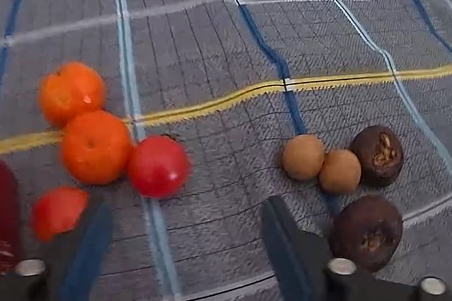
I'm curious how wide the red tomato is.

Something like 0.027 metres.

What's the distance to the red tomato from the camera position?

Somewhere near 0.142 metres.

